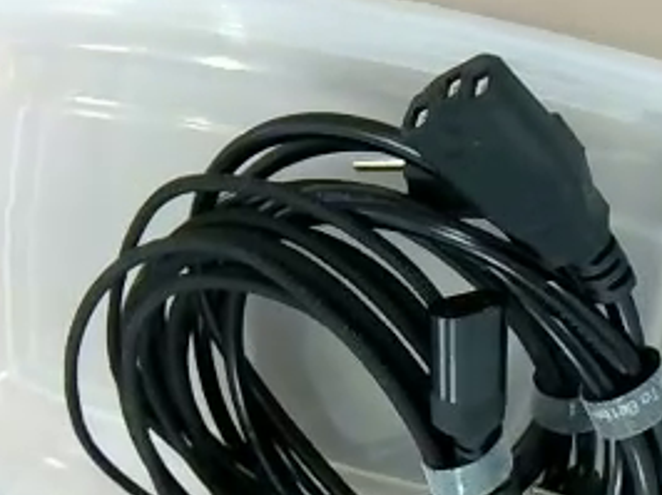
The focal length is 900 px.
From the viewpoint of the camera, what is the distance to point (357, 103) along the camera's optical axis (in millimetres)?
294

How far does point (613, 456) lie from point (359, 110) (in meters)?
0.146

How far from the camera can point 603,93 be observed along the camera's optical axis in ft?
0.556

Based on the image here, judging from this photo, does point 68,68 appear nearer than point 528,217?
No

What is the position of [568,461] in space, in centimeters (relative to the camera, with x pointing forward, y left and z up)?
(21.9, -5.9, -5.4)

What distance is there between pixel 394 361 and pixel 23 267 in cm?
20.1

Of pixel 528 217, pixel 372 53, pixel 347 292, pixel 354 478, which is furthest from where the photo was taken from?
pixel 354 478

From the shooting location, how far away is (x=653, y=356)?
0.621 feet

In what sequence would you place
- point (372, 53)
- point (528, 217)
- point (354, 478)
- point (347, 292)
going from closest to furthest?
point (528, 217)
point (372, 53)
point (347, 292)
point (354, 478)

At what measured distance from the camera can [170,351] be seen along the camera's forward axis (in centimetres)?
27.9

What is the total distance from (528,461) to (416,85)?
0.126 m

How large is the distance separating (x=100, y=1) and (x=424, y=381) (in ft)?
0.381

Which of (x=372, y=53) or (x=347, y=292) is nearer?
(x=372, y=53)

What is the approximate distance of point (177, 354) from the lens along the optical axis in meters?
0.281

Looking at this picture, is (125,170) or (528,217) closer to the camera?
(528,217)

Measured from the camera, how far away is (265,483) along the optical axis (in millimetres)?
292

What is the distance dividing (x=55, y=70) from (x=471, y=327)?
0.683ft

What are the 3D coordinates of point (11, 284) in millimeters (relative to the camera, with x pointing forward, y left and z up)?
(354, 131, -14)

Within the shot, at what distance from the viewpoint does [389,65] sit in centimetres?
28.6

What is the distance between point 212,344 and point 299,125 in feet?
0.296

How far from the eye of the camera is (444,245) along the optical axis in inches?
7.59

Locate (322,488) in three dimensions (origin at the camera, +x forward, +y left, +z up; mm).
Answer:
(292, 4, -79)

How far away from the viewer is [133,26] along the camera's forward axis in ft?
1.023
